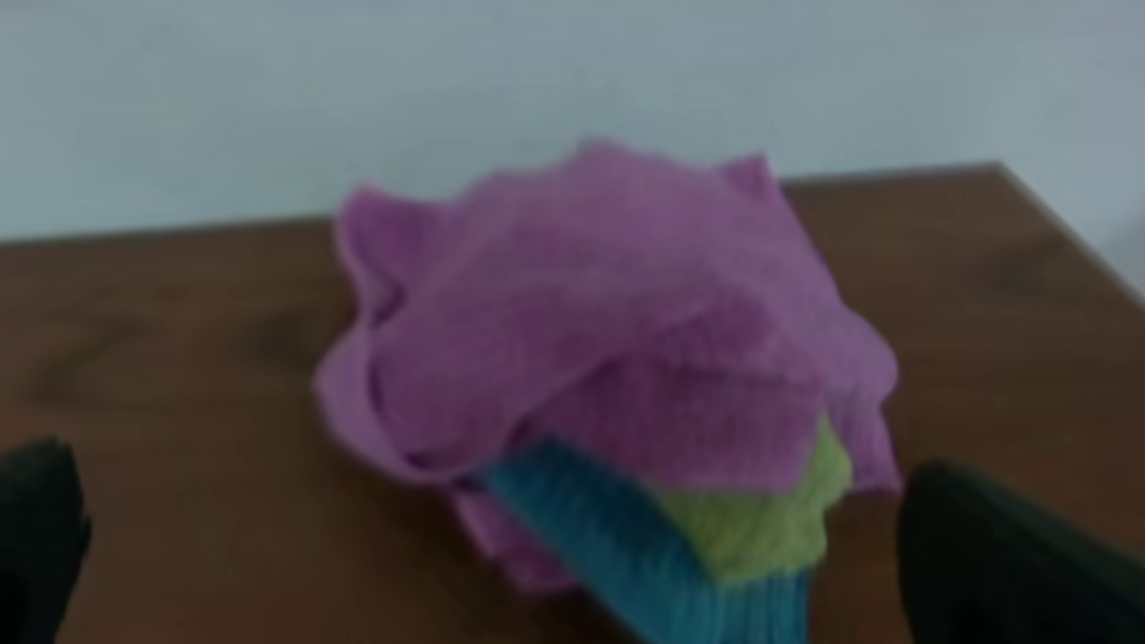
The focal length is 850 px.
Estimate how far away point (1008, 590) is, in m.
0.076
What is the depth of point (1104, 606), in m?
0.065
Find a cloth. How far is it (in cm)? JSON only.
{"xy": [757, 535], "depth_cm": 27.7}
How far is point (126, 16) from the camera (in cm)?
39.4
